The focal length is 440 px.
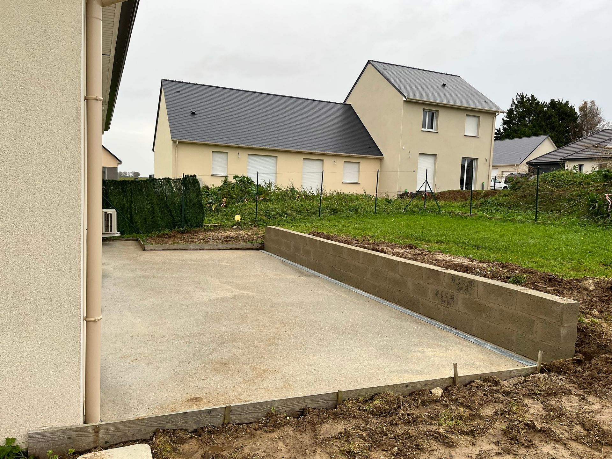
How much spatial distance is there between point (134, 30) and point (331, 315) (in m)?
4.77

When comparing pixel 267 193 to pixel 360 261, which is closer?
pixel 360 261

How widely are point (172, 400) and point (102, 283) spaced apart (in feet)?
14.1

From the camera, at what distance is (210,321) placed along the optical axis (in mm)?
5047

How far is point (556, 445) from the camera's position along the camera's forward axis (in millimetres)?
2652

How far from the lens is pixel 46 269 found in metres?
2.35

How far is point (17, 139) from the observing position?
226 centimetres

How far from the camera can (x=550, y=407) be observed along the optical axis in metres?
3.08

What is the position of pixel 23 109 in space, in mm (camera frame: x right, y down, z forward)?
(-1452, -617, 2270)

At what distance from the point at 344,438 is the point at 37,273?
1.98 metres

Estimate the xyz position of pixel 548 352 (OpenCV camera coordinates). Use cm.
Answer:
(217, 110, 395)

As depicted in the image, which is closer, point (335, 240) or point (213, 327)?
point (213, 327)

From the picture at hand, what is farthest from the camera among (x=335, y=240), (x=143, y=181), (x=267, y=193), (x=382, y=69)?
(x=382, y=69)

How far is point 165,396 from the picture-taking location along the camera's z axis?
3154 mm

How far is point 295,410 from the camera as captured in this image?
3.00m

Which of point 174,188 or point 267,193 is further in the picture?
point 267,193

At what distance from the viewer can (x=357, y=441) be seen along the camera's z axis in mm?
2631

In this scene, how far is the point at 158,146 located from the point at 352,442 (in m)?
25.0

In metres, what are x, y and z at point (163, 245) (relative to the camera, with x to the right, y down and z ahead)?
(-3.56, 0.40, 10.99)

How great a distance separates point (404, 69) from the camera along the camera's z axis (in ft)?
86.3

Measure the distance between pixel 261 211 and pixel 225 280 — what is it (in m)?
8.03

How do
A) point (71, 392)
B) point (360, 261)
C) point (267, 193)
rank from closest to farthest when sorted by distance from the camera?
1. point (71, 392)
2. point (360, 261)
3. point (267, 193)

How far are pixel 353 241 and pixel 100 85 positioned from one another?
7052mm
